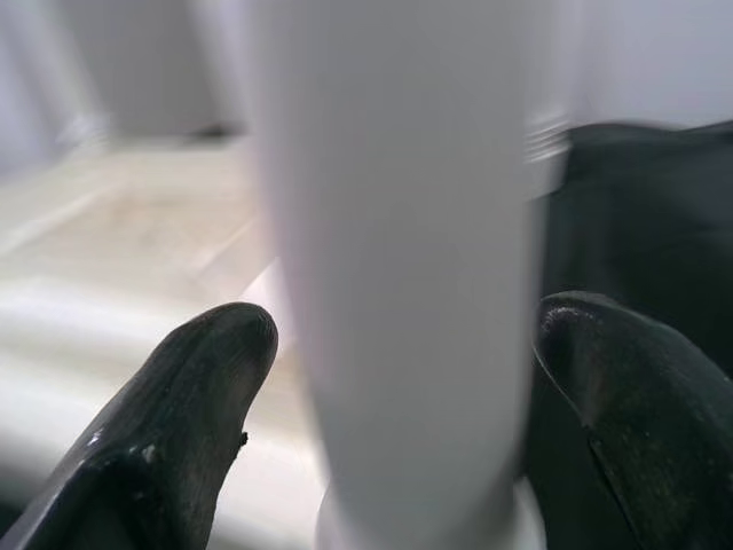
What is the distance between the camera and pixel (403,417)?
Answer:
7.6 centimetres
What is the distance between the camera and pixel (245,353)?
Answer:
7.9 centimetres
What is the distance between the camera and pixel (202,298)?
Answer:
24.2 centimetres
